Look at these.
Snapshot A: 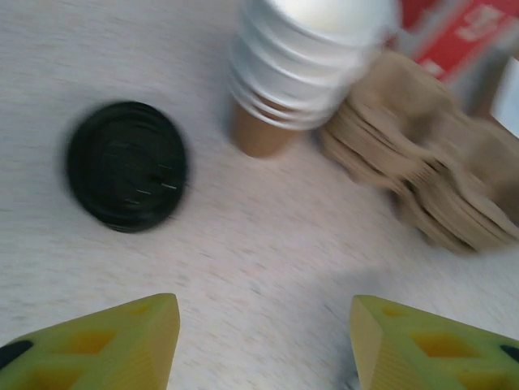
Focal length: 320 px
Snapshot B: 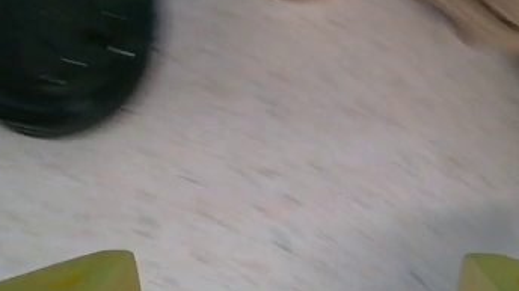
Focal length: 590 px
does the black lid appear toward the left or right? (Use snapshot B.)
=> left
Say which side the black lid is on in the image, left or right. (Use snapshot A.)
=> left
